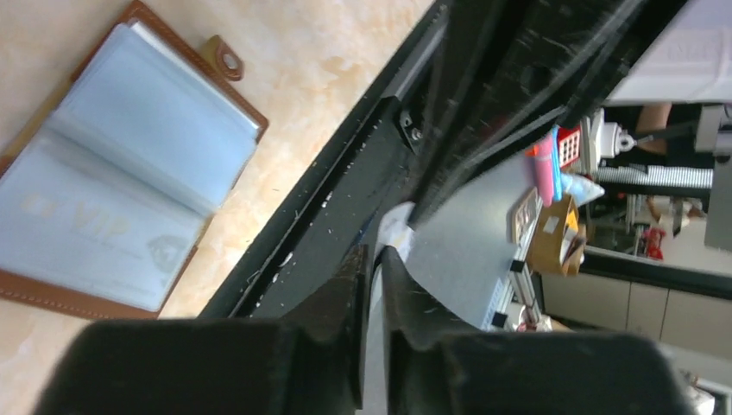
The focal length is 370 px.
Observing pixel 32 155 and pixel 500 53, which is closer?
pixel 500 53

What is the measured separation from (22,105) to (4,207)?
48 millimetres

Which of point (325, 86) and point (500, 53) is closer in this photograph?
point (500, 53)

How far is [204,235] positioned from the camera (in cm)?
24.4

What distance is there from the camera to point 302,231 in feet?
1.04

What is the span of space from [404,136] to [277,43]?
17.5 centimetres

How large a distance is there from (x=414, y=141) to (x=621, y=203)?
5292mm

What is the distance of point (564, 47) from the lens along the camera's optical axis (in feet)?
0.34

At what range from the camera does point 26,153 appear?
0.550ft

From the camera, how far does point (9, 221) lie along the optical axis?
0.17 metres

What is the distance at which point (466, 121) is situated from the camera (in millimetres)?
133

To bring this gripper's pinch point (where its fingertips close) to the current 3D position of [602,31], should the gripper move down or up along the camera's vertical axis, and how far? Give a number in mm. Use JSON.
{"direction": "up", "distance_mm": 66}

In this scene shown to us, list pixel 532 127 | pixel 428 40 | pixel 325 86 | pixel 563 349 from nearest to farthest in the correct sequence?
1. pixel 563 349
2. pixel 532 127
3. pixel 325 86
4. pixel 428 40

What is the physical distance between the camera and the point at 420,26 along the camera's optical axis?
1.389 feet

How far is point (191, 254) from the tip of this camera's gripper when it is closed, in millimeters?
143

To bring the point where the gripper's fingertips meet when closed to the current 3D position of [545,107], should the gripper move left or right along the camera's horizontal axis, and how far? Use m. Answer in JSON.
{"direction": "right", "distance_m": 0.069}

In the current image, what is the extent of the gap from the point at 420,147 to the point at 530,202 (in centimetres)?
73.6

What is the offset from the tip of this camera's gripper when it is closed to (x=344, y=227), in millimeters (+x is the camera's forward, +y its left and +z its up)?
(206, 26, 0)

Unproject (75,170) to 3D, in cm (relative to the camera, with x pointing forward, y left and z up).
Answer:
(18.1, 14.6, 1.8)

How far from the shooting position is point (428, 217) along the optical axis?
0.528 ft

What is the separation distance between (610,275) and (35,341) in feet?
15.68

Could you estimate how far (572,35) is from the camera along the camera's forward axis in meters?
0.10

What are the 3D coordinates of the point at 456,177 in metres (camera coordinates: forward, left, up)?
(0.144, -0.032, 0.011)

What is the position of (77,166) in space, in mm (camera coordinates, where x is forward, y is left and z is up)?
(181, 145, 20)

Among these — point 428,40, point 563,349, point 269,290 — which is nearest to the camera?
point 563,349

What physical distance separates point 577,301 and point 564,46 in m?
4.79

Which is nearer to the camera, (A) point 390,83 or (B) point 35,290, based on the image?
(B) point 35,290
